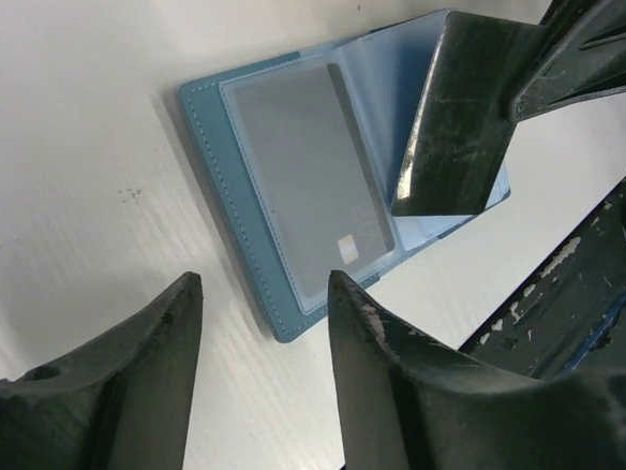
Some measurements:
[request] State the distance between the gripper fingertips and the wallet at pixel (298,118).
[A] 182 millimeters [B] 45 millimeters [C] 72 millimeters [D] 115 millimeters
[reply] C
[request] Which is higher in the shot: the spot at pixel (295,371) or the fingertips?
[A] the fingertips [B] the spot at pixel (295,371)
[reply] A
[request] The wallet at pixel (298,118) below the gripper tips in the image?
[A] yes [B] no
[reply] B
